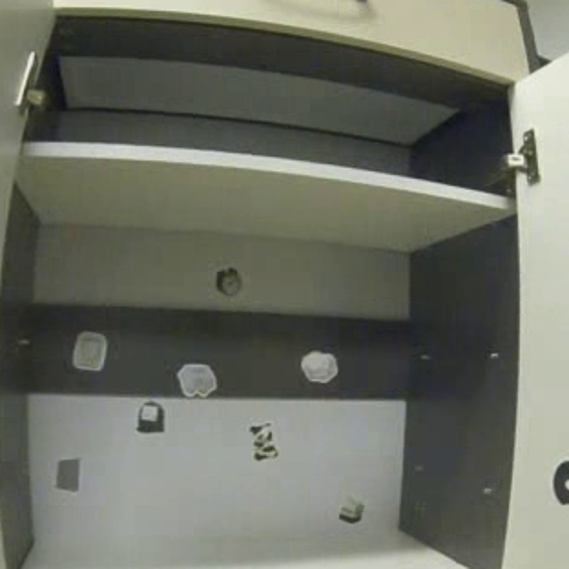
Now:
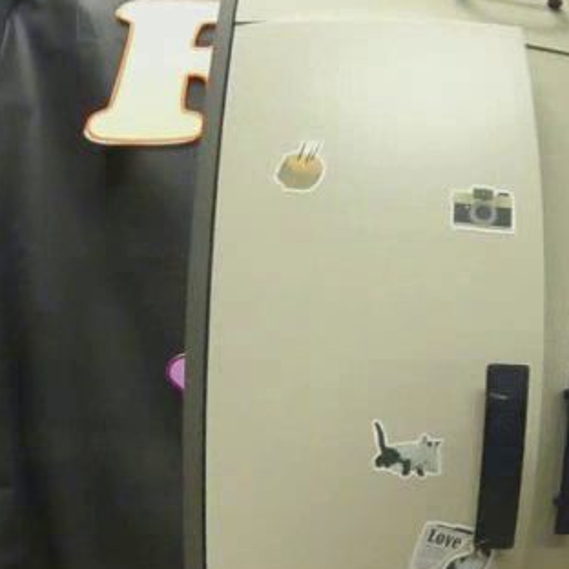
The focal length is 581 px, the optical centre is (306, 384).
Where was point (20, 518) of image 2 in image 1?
out of view
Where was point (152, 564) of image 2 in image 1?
out of view
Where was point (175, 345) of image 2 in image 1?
out of view
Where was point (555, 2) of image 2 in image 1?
out of view
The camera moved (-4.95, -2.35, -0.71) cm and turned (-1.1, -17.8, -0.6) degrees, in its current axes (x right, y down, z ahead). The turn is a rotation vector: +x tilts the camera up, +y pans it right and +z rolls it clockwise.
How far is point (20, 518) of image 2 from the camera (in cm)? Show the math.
Match in image 1: out of view, so can't triangulate
Depth by eye ≈ 72.0 cm
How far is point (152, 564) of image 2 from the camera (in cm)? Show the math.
Match in image 1: out of view, so can't triangulate
Depth by eye ≈ 77.4 cm
